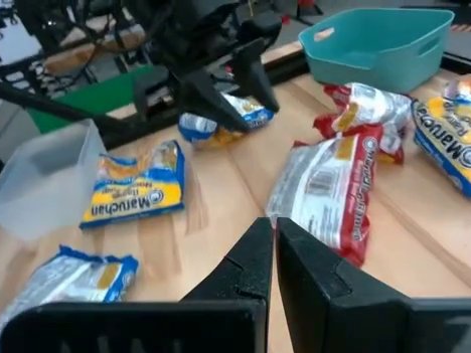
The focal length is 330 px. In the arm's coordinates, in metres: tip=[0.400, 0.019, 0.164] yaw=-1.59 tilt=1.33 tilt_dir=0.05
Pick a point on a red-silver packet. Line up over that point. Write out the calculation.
Red-silver packet: at (325, 196)
Going straight down, the gripper lands: below the picture
Offset right in the picture: about 0.027 m
Offset up in the picture: about 0.162 m
Picture right, in the arm's axes = (cos(yaw), sin(yaw)) = (cos(-1.59), sin(-1.59)) = (-0.019, -1.000)
Picture up, in the arm's axes = (-sin(yaw), cos(yaw)) = (1.000, -0.019)
Move = offset right * picture right + offset up * picture up = 0.027 * (-0.019, -1.000) + 0.162 * (1.000, -0.019) = (0.161, -0.030) m
Goal = tip + move = (0.400, 0.019) + (0.161, -0.030) = (0.561, -0.011) m
Distance to move = sqrt(0.161^2 + (-0.030)^2) = 0.164 m
Lined up before moving (within 0.02 m)? 0.164 >= 0.02, so no
